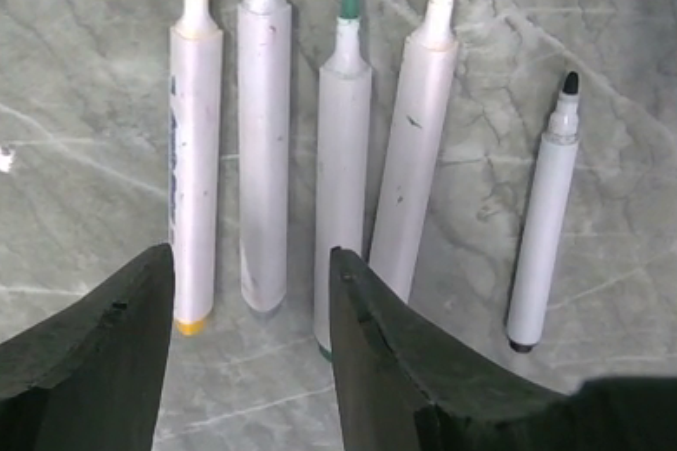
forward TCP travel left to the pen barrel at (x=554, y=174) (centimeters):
3.1
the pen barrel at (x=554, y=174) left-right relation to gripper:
right
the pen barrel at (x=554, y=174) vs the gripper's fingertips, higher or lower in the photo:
higher
